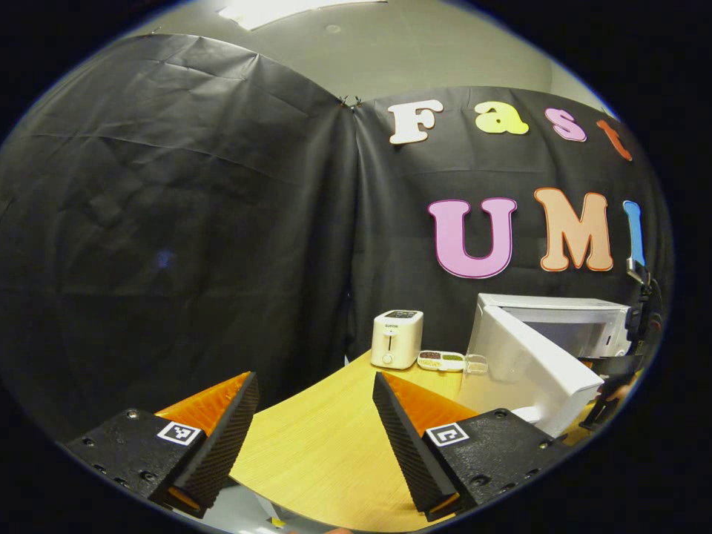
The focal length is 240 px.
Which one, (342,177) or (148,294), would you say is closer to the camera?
(148,294)

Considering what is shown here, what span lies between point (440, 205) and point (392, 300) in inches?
17.43

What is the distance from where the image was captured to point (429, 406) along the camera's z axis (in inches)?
3.51

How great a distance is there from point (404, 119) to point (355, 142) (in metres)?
0.280

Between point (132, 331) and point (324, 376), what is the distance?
0.673 m

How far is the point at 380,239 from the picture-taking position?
3.033 ft

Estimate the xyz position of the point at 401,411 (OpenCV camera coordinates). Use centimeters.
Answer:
(2.4, 7.3, 8.7)

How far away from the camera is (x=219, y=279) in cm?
46.3

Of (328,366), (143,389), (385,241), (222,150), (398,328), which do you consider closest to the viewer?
(143,389)

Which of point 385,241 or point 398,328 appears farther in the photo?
point 385,241

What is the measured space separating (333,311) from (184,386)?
0.567m

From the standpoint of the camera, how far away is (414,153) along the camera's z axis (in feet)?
2.843

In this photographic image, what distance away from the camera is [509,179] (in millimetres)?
658

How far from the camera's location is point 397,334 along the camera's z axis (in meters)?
0.612

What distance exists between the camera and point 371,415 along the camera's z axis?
0.367 metres

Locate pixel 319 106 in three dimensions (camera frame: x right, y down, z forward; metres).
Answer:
(-0.122, -0.793, 0.801)

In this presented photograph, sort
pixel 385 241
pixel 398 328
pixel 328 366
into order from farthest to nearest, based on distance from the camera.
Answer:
pixel 385 241, pixel 328 366, pixel 398 328

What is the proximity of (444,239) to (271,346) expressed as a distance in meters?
0.685

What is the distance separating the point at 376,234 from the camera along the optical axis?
0.929 metres

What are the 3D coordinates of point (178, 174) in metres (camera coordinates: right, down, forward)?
(-0.372, -0.235, 0.369)

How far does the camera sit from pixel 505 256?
2.223 ft

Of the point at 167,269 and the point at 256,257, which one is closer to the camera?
the point at 167,269

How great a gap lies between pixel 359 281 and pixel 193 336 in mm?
635
